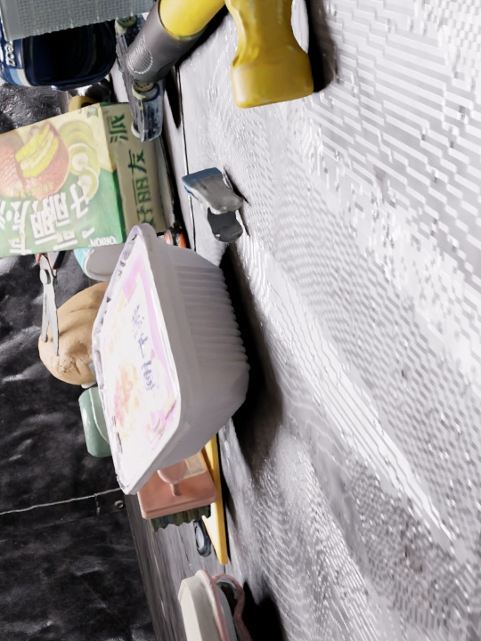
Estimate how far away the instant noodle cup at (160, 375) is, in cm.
55.3
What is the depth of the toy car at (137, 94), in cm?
60.3
